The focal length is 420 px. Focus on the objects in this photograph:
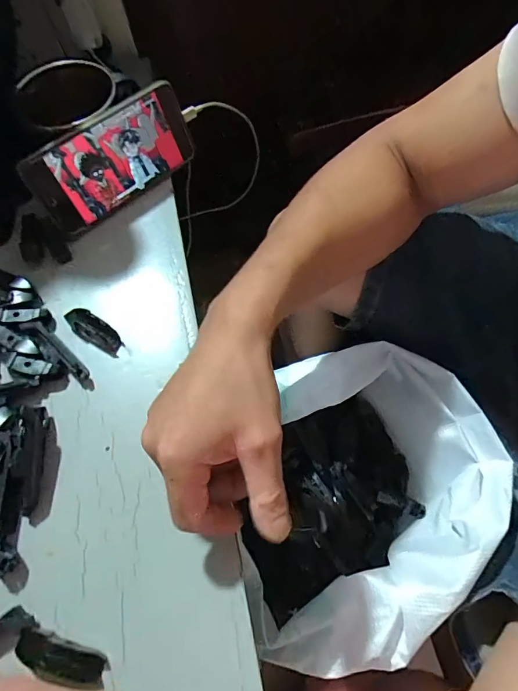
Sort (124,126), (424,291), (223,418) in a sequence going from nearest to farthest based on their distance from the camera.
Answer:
(223,418) < (124,126) < (424,291)

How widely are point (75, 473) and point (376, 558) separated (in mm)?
339

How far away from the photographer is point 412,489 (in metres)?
0.50

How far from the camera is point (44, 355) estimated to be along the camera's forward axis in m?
0.34

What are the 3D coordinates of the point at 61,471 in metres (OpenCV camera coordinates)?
(-0.146, 0.093, 0.309)

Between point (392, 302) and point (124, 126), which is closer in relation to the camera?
point (124, 126)

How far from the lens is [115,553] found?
11.20 inches

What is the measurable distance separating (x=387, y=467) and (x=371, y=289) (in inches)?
8.74

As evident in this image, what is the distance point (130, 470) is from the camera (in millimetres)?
307

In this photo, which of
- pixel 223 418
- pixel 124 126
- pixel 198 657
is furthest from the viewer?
pixel 124 126

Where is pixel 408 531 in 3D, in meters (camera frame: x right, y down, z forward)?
(0.166, 0.205, 0.463)

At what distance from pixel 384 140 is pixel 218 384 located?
25.5 centimetres

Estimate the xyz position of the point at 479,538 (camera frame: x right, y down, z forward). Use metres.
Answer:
(0.202, 0.177, 0.383)

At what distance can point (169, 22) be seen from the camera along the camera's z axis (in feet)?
1.13

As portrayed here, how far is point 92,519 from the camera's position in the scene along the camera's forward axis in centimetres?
29.4

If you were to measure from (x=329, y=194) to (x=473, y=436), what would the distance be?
30.7cm

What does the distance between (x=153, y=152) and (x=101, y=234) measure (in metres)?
0.10

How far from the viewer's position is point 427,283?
1.373 ft

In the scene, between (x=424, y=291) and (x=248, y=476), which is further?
(x=424, y=291)

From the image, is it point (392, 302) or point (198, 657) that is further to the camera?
point (392, 302)

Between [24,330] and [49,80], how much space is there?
247 mm

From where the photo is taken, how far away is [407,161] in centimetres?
33.2

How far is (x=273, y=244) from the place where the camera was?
30.2 centimetres
